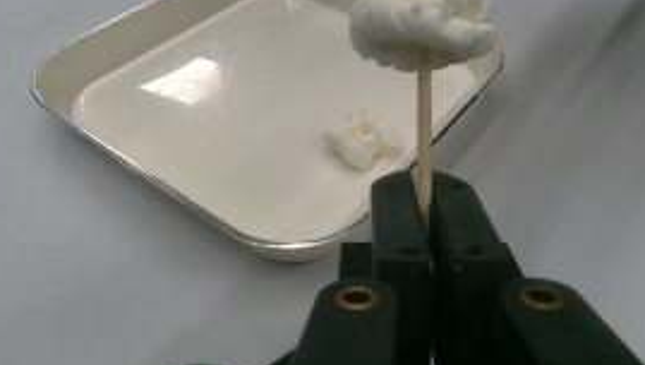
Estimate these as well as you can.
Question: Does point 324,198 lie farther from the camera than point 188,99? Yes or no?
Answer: No.

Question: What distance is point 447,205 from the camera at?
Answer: 9.0 cm.

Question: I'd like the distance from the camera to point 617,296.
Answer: 15.6 cm.

